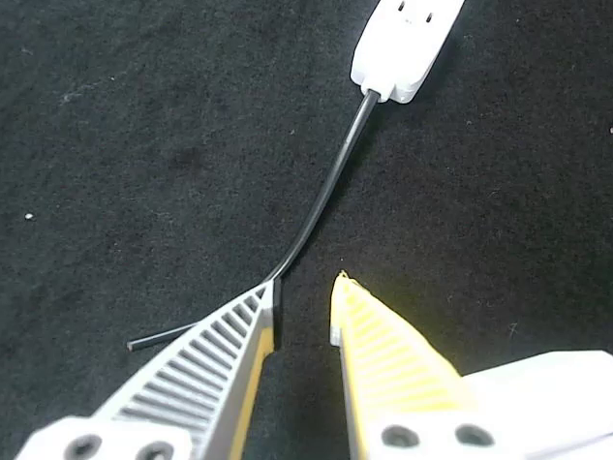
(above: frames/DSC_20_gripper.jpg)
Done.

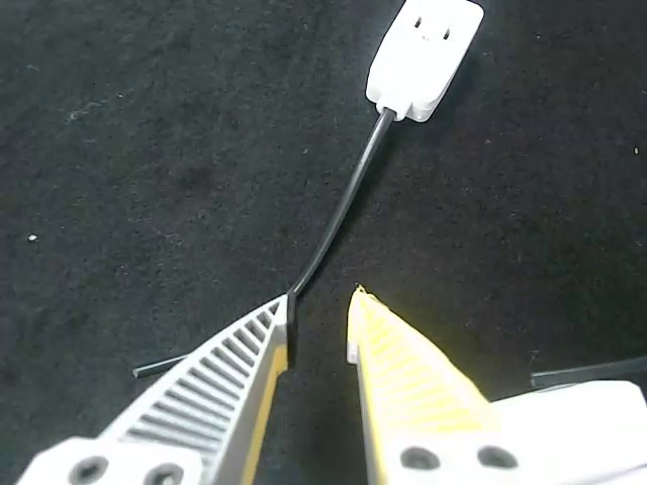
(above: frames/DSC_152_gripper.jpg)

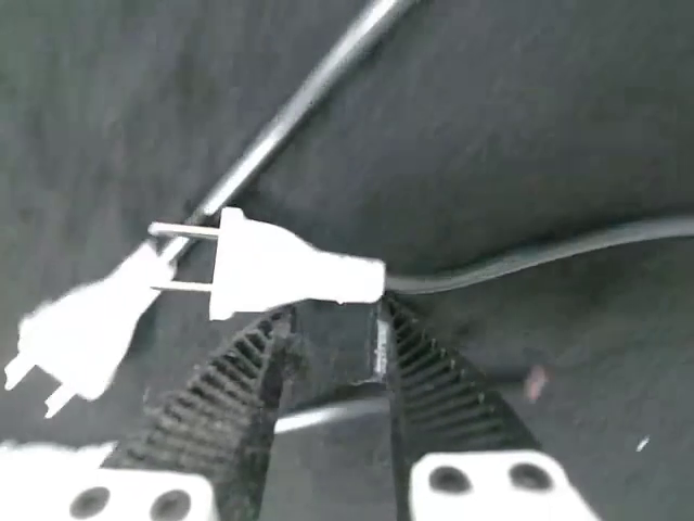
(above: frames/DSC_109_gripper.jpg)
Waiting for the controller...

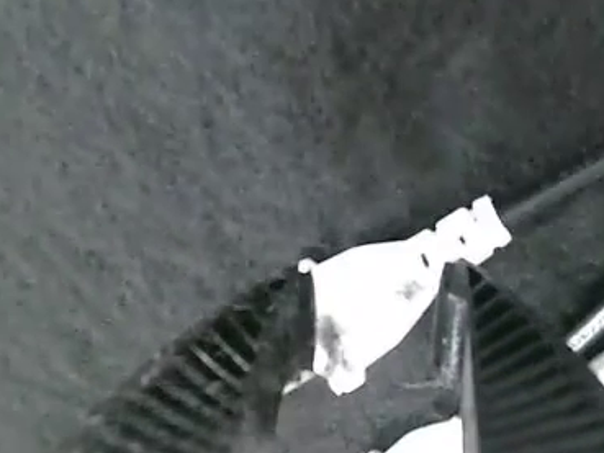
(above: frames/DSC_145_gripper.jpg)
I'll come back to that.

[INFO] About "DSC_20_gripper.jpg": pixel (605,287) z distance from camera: 6.5 inches
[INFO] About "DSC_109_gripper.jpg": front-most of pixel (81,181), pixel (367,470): Pixel (81,181)
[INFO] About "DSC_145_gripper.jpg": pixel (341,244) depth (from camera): 5.4 inches
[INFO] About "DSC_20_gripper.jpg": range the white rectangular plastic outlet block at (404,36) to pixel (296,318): 4.5 inches
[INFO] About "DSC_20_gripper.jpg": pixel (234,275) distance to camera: 6.2 inches
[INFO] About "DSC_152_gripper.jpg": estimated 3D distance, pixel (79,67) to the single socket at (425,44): 5.4 inches
